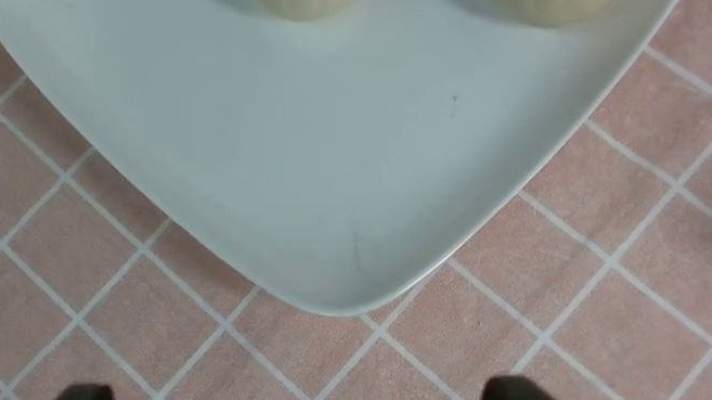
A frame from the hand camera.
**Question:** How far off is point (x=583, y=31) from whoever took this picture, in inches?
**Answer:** About 16.4 in.

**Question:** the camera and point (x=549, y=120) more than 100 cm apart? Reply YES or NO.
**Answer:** NO

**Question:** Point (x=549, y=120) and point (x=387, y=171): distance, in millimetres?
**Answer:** Best guess: 67 mm.

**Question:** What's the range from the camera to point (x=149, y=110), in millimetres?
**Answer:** 418 mm from the camera.

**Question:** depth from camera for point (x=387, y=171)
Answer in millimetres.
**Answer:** Roughly 407 mm.

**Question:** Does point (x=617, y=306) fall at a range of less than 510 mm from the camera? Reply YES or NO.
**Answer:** YES

